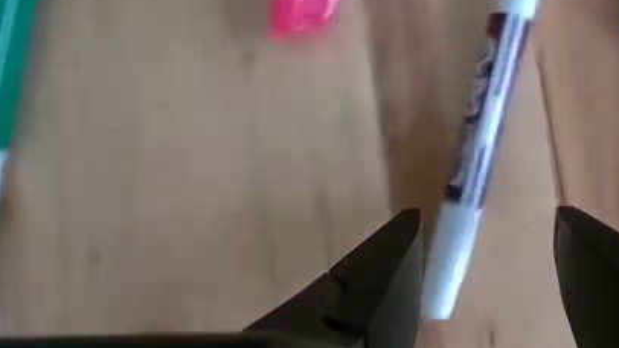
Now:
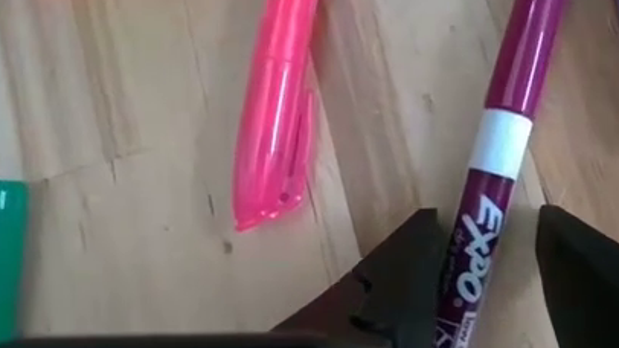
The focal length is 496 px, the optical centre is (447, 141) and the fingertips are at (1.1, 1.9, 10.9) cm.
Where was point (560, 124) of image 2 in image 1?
out of view
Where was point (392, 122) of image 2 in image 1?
out of view
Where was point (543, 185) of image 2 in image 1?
[538, 50]
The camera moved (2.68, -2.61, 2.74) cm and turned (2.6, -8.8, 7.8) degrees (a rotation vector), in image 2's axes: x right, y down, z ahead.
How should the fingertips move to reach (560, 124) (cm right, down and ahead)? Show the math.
In image 1: out of view, so can't triangulate
Estimated depth ≈ 10.0 cm
Right of the camera = (x − centre x) × depth ÷ focal length = (560 − 447) × 10.0 ÷ 496 = 2.3 cm
Down from the camera = (y − centre y) × depth ÷ focal length = (124 − 141) × 10.0 ÷ 496 = -0.3 cm
From the fingertips = (right, down, depth) − fingertips = (2.3, -0.3, 10.0) − (1.1, 1.9, 10.9) = (1.2, -2.2, -0.9) cm
Is that point where the fingertips would close? no
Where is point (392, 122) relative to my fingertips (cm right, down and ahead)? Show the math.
In image 1: out of view, so can't triangulate
Estimated depth ≈ 10.2 cm
Right of the camera = (x − centre x) × depth ÷ focal length = (392 − 447) × 10.2 ÷ 496 = -1.1 cm
Down from the camera = (y − centre y) × depth ÷ focal length = (122 − 141) × 10.2 ÷ 496 = -0.4 cm
From the fingertips = (right, down, depth) − fingertips = (-1.1, -0.4, 10.2) − (1.1, 1.9, 10.9) = (-2.2, -2.3, -0.7) cm
Is that point where the fingertips would close? no
